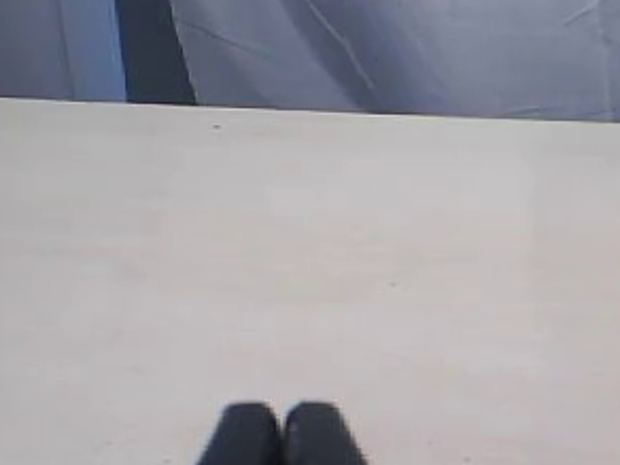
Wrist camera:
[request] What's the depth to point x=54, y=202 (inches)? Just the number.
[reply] 23.5
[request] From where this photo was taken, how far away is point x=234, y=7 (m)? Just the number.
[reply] 0.961
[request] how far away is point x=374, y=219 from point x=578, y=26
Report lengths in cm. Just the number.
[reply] 33.2
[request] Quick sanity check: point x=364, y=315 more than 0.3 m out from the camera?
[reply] yes
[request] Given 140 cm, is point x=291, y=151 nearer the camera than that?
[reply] yes
